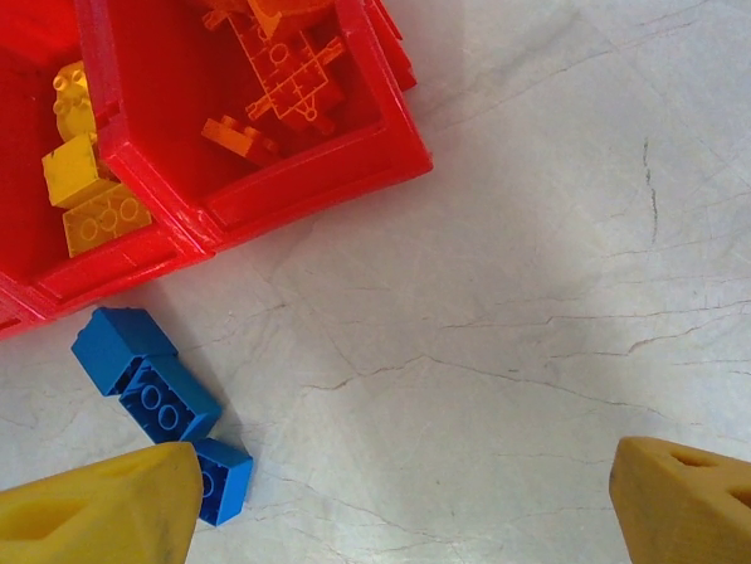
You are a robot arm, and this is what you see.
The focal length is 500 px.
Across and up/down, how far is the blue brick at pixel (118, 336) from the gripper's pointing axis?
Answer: 15.2 centimeters left / 7.2 centimeters down
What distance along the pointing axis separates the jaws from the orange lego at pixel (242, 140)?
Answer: 17.6 centimeters
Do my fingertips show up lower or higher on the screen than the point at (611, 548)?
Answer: higher
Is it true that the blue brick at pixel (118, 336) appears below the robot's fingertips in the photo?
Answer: no
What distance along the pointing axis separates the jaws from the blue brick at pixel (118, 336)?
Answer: 15.6 centimeters
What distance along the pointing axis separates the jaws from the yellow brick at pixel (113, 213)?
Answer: 19.3 centimeters
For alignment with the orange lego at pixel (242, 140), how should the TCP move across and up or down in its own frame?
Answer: 7.7 centimeters left / 2.8 centimeters up
